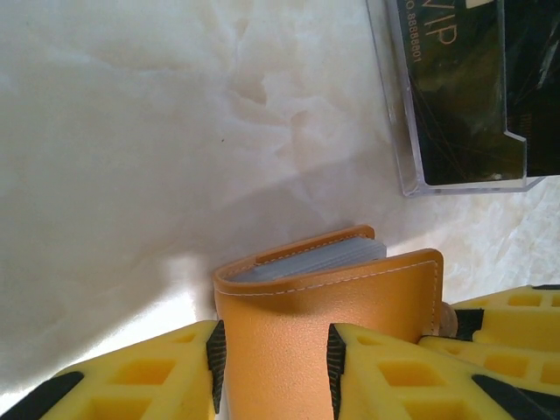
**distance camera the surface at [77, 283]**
Approximately 8.9 centimeters.

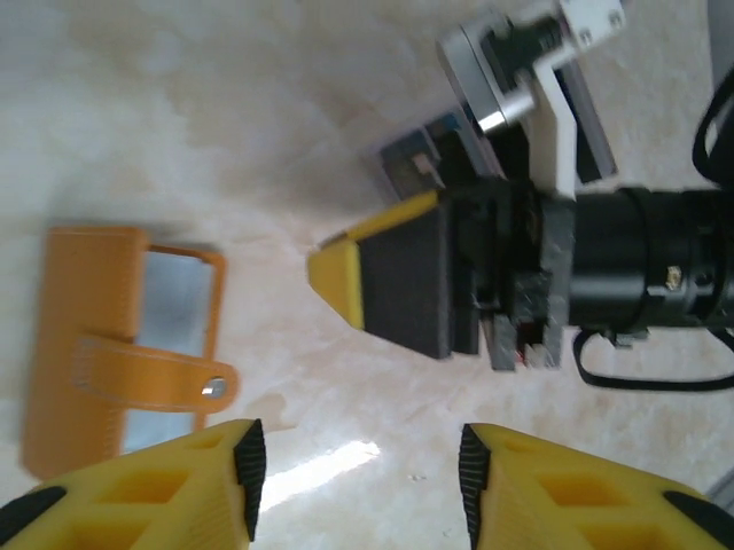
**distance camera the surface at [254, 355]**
Approximately 25.8 centimeters.

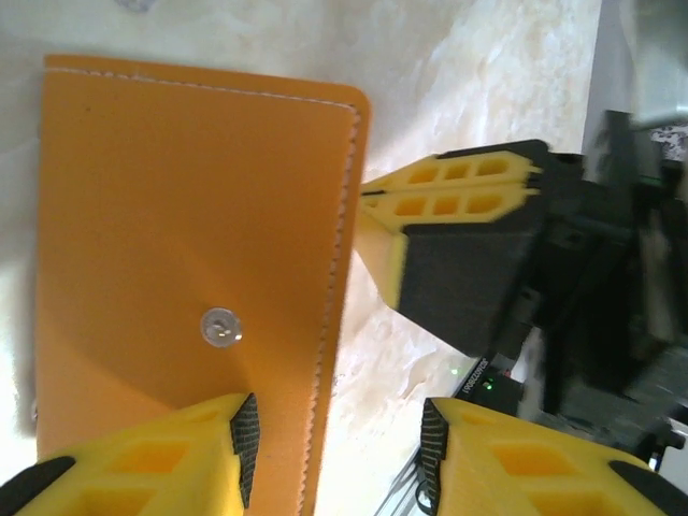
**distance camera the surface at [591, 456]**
Approximately 6.5 centimeters.

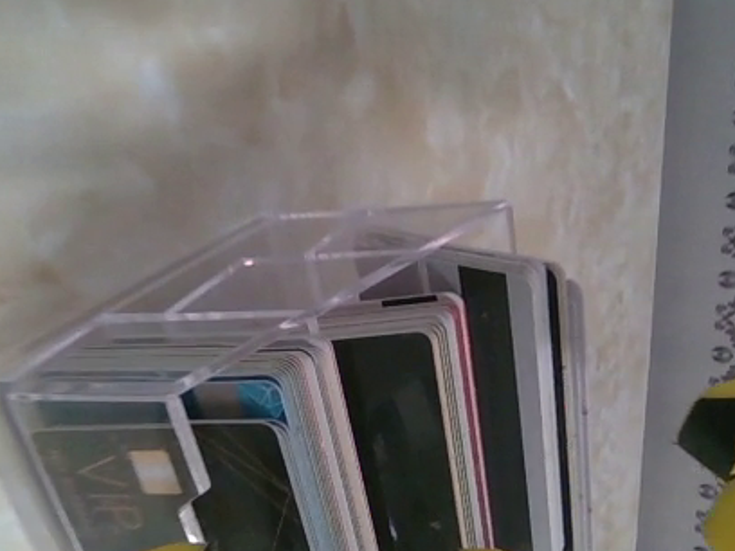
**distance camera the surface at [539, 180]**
Approximately 35.3 centimeters.

